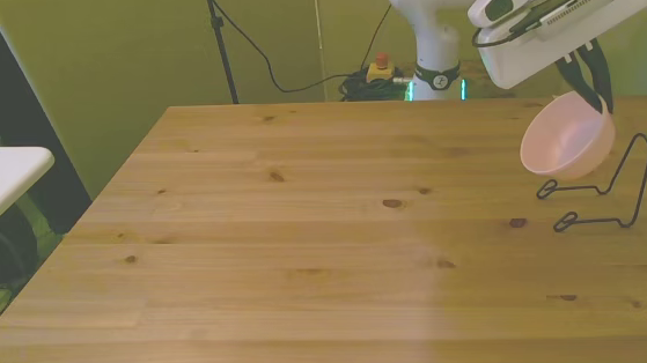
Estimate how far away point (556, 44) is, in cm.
52.8
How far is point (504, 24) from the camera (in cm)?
51.5
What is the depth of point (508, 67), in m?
0.539
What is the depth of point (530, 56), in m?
0.534
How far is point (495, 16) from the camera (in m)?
0.507
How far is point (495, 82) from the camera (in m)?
0.545
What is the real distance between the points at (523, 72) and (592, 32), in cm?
8.6
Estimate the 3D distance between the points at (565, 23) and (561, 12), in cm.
1.4
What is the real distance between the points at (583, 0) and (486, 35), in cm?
11.4
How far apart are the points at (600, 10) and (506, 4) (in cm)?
11.0
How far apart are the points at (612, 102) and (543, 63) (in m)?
0.103
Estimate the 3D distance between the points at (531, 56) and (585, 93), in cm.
8.4
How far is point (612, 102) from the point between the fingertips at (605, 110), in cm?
1.7
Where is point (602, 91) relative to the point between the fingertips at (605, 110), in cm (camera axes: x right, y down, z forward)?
-1.3, -2.1, -1.8
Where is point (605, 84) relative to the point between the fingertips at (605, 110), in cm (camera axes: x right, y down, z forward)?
-1.1, -2.9, -2.1
